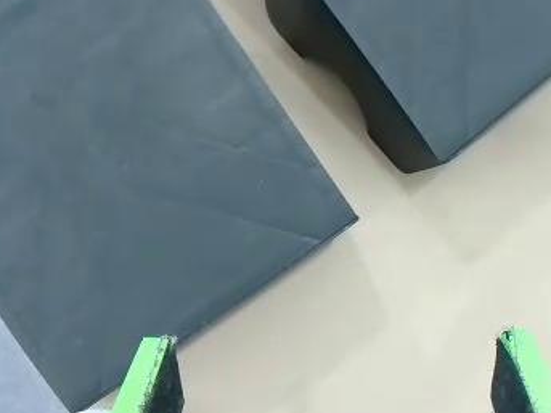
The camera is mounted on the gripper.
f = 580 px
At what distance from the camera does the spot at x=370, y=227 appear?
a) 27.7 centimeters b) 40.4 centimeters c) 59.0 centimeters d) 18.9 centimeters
b
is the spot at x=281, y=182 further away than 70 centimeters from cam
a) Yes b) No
b
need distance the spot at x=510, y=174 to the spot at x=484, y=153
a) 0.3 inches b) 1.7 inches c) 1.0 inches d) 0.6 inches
c
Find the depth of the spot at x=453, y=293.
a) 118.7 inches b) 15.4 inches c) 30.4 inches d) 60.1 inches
b
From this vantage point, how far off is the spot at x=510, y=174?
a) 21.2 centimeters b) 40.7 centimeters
b
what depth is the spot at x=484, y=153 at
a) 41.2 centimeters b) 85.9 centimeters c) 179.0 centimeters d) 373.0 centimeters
a
